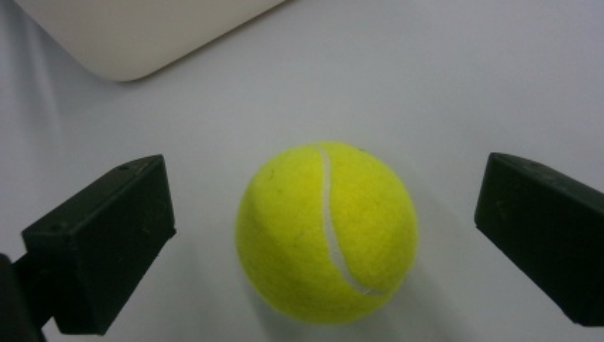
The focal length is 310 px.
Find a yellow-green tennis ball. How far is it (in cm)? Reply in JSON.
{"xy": [325, 235], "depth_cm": 8.8}
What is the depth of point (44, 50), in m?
0.242
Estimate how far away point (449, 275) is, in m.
0.135
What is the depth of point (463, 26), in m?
0.201
